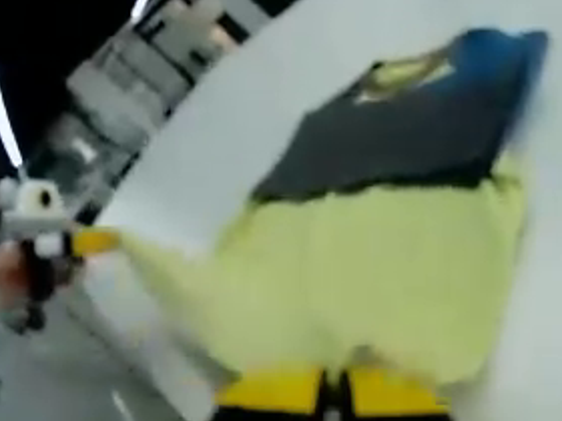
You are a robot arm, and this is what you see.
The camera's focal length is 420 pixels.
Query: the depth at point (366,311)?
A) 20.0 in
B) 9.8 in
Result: B
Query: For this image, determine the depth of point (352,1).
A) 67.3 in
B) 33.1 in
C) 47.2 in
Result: B
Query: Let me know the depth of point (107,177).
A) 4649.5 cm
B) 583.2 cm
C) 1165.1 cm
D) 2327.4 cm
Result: B
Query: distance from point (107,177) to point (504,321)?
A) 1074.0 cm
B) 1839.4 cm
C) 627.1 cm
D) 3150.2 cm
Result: C
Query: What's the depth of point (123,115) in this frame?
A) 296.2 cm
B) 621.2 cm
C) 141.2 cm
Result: B
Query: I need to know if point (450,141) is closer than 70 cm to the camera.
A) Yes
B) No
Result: A
